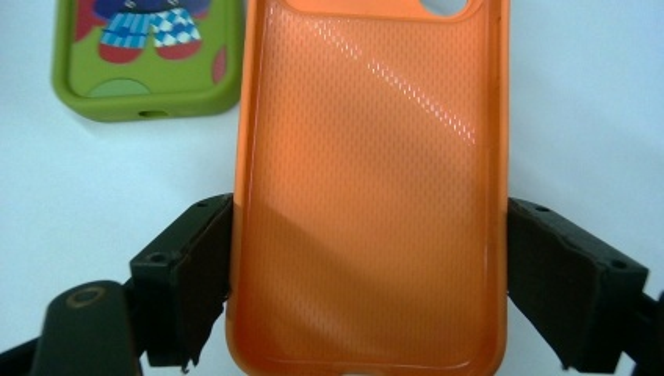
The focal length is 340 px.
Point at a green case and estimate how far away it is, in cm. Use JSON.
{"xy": [147, 58], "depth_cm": 13.7}
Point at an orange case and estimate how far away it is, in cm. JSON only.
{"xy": [367, 271], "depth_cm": 8.4}
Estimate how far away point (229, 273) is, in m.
0.081
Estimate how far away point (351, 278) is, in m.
0.084
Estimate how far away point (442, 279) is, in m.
0.084
